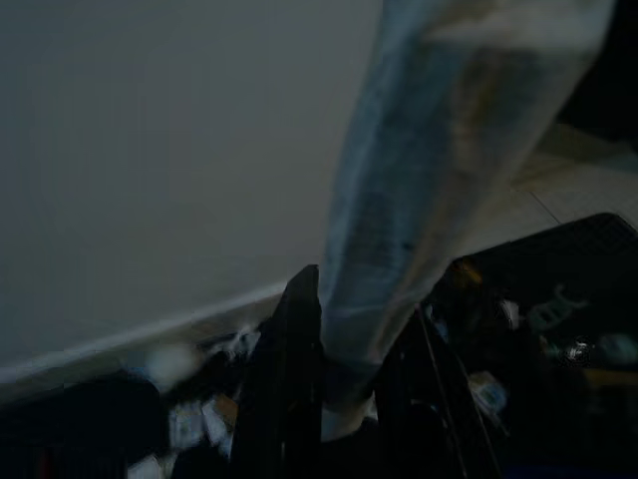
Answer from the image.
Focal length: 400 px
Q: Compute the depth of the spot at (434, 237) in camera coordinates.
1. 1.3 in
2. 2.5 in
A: 2
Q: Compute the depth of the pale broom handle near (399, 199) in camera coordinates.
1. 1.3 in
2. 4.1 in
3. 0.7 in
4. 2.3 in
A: 4
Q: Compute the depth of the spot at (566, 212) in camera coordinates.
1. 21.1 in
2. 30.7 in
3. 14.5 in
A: 2
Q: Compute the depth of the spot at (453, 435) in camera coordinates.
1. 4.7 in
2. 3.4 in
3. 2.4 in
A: 3
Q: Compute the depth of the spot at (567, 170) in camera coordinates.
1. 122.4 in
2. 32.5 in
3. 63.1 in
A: 2
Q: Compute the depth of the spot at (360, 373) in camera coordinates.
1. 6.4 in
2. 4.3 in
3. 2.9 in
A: 3
